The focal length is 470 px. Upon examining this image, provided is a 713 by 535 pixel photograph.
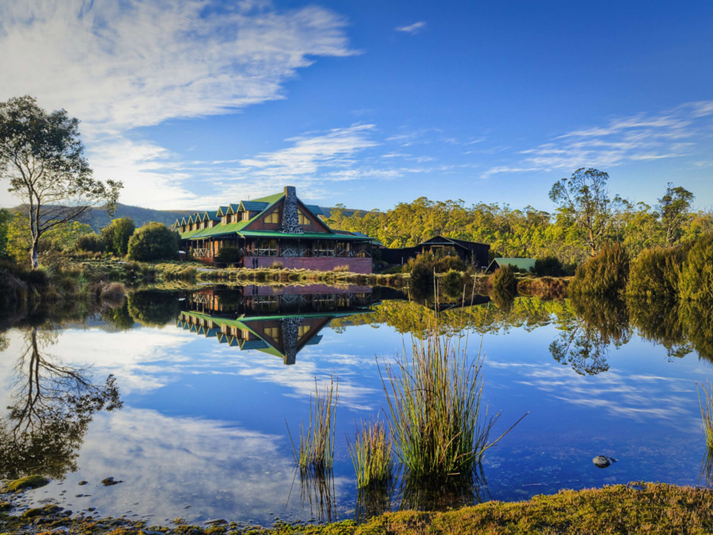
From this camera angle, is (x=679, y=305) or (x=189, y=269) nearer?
(x=679, y=305)

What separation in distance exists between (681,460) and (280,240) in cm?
3614

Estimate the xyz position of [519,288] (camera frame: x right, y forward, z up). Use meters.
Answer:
(8.55, 24.58, -1.10)

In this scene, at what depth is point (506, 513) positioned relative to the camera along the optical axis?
283cm

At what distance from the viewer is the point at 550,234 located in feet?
175

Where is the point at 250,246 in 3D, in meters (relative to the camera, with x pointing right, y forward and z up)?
(-8.65, 38.16, 1.69)

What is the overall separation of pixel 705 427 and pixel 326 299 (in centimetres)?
1497

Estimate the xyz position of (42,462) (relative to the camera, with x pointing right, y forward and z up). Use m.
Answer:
(-2.53, 3.77, -1.57)

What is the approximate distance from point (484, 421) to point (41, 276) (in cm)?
1727

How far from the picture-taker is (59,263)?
20.7 meters

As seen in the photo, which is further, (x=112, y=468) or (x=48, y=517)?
(x=112, y=468)

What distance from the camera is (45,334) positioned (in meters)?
9.73

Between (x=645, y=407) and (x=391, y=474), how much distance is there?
3590 millimetres

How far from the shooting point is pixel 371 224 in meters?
78.1

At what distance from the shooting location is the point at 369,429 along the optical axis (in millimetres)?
3703

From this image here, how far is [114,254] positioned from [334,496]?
4426 cm

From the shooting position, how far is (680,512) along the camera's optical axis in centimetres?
281

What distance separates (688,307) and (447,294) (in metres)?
8.57

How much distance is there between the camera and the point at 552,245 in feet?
166

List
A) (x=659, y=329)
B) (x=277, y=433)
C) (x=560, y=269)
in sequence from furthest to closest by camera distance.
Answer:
(x=560, y=269)
(x=659, y=329)
(x=277, y=433)

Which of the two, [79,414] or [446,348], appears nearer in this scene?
[446,348]

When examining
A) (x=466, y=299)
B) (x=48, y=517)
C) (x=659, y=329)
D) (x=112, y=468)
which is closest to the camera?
(x=48, y=517)

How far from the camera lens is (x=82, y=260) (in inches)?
1336
